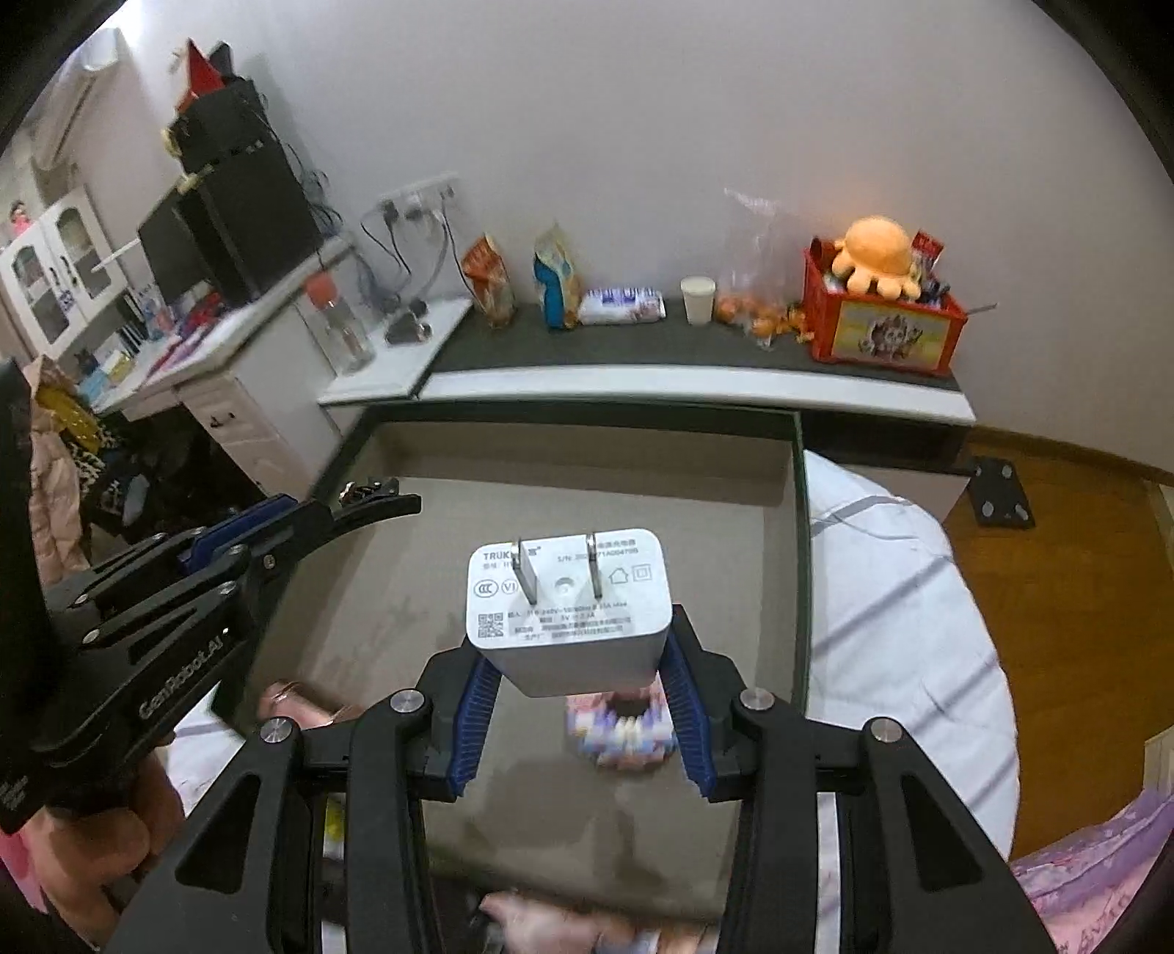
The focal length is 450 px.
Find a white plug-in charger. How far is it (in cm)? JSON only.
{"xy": [569, 614], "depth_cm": 8.6}
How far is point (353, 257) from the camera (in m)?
1.01
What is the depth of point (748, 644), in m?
0.20
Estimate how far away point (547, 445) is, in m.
0.28
